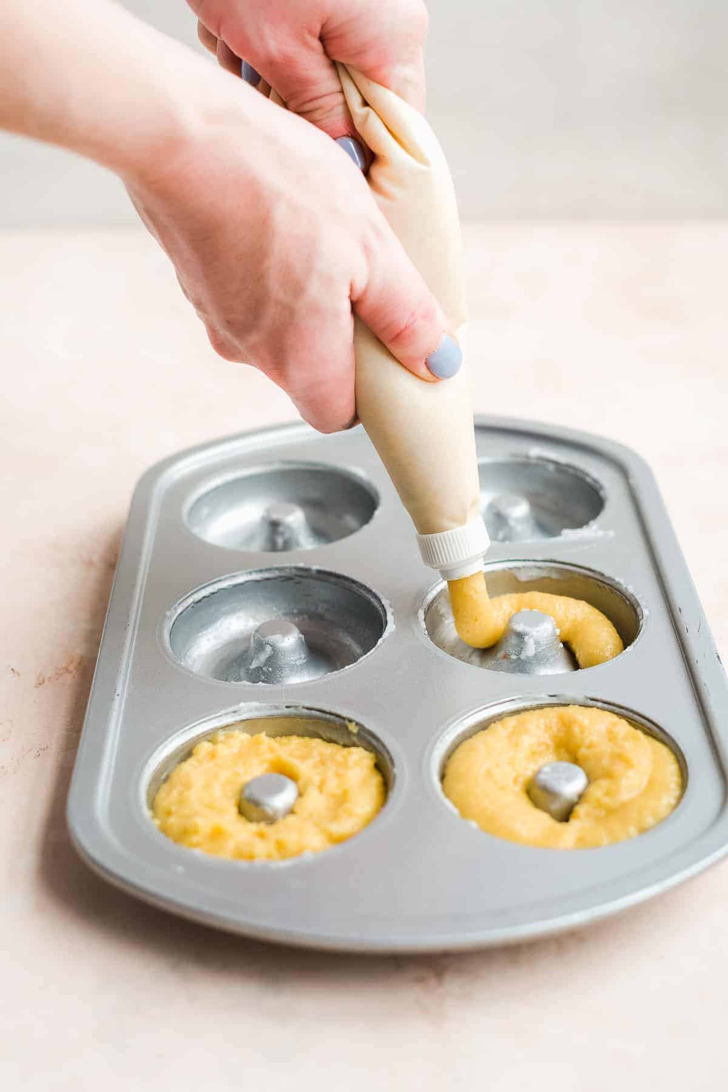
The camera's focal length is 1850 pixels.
* **depth of the white plastic nozzle at x=455, y=549:** 0.653 metres.
* **the empty pan cavity at x=276, y=626 depth from viewpoint:** 0.697 metres.
* **Euclidean distance the piping bag at x=401, y=397 to the empty pan cavity at x=276, y=626:** 0.122 metres.
* **the batter-filled mold at x=561, y=775 camera depth:** 0.600 metres.
* **the piping bag at x=401, y=397 depth from viewpoint:** 0.617 metres.
